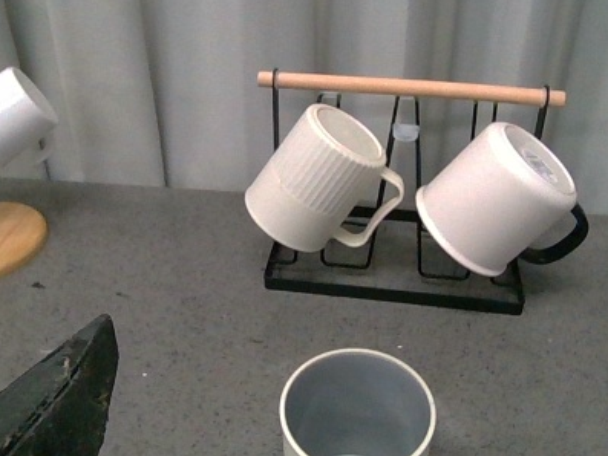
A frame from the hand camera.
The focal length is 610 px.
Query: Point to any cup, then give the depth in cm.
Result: column 357, row 447, 41 cm
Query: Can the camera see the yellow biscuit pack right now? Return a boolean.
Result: False
